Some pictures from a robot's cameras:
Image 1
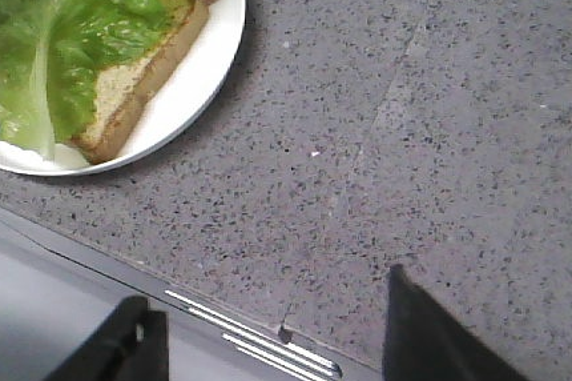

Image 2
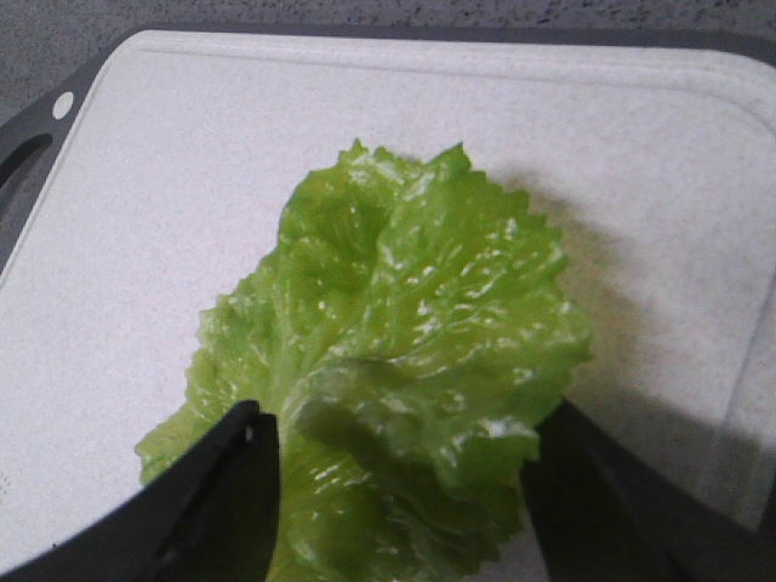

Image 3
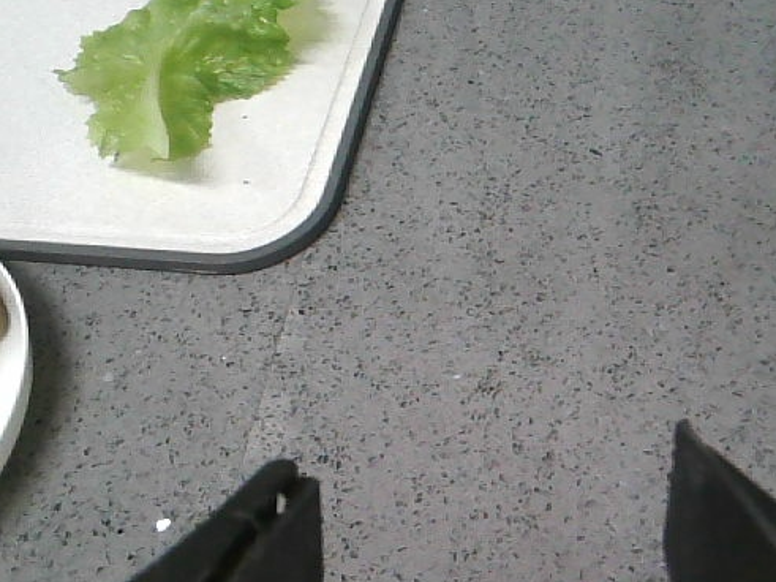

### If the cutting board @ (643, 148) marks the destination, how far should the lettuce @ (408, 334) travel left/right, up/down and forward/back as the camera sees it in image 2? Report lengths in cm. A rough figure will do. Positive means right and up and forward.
[5, 4, 1]

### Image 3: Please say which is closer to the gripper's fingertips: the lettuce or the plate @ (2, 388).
plate

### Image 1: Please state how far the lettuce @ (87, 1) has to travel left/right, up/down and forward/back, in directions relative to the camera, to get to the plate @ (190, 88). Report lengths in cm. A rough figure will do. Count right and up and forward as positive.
[5, -4, 1]

